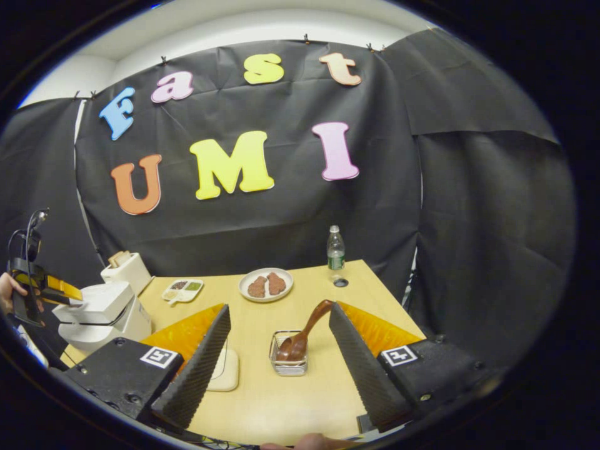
camera-nearest of the spot at pixel (x=258, y=187) and the wooden spoon at (x=300, y=339): The wooden spoon at (x=300, y=339)
camera distance the spot at pixel (x=273, y=111) minus the spot at pixel (x=218, y=290): 4.2 inches
estimated depth of the spot at pixel (x=381, y=130): 33.7 inches
the spot at pixel (x=108, y=235) camera depth: 28.1 inches
dist the spot at pixel (x=273, y=111) to the wooden spoon at (x=300, y=339): 39.0 inches
the spot at pixel (x=218, y=290) → the spot at pixel (x=108, y=235) length: 29.7 inches
the spot at pixel (x=429, y=155) camera depth: 31.3 inches
dist the spot at pixel (x=429, y=155) to the spot at pixel (x=381, y=130): 11.1 inches
